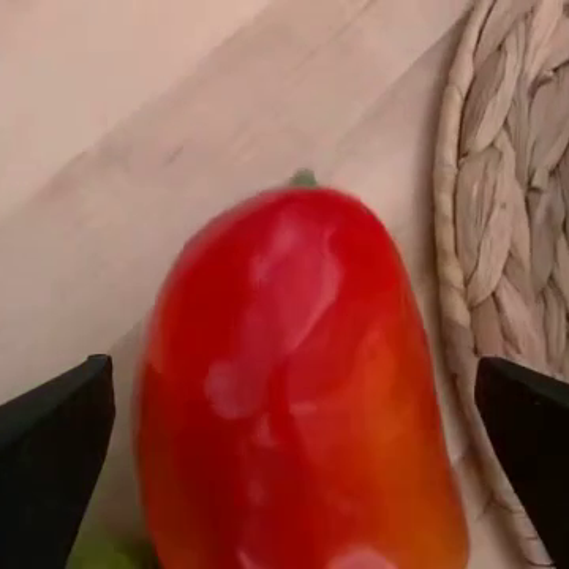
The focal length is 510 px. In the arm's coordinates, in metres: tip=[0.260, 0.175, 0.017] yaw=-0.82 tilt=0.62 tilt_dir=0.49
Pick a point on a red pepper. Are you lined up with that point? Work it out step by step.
Red pepper: at (296, 479)
Spot straight below the gripper: (305, 373)
Offset right in the image ≈ -0.009 m
Offset up in the image ≈ -0.018 m
Image right, in the arm's axes = (cos(yaw), sin(yaw)) = (cos(-0.82), sin(-0.82)) = (0.682, -0.731)
Image up, in the arm's axes = (-sin(yaw), cos(yaw)) = (0.731, 0.682)
Move = offset right × image right + offset up × image up = -0.009 × (0.682, -0.731) + (-0.018) × (0.731, 0.682) = (-0.019, -0.006) m
New position = tip + move = (0.260, 0.175) + (-0.019, -0.006) = (0.241, 0.169) m
Distance to move = √((-0.019)² + (-0.006)²) = 0.01992 m
Lined up (within 0.02 m)? 0.01992 < 0.02, so yes
